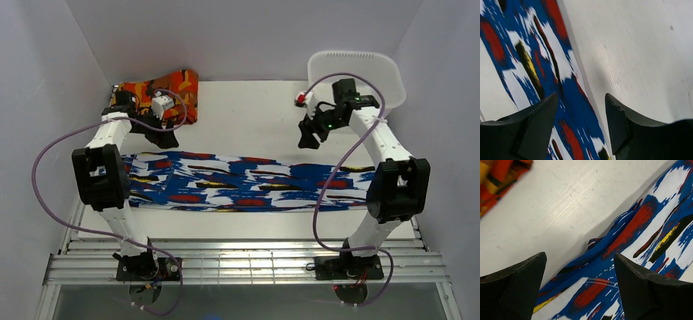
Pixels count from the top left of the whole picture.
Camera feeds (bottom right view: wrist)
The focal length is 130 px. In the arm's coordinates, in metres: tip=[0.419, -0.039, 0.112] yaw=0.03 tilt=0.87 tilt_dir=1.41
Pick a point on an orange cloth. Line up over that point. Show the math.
Orange cloth: at (496, 180)
Going straight down, the gripper lands at: (570, 248)
Error right in the picture: about -0.106 m
Error up in the picture: about 0.098 m
Picture right, in the arm's axes = (cos(yaw), sin(yaw)) = (cos(0.03), sin(0.03)) = (1.000, 0.030)
Picture up, in the arm's axes = (-sin(yaw), cos(yaw)) = (-0.030, 1.000)
Move = error right * picture right + error up * picture up = -0.106 * (1.000, 0.030) + 0.098 * (-0.030, 1.000) = (-0.109, 0.095) m
Goal = tip + move = (0.419, -0.039) + (-0.109, 0.095) = (0.310, 0.056) m
Length of the move = sqrt((-0.109)^2 + 0.095^2) = 0.145 m
Lined up before the move (within 0.02 m)? 0.145 >= 0.02, so no
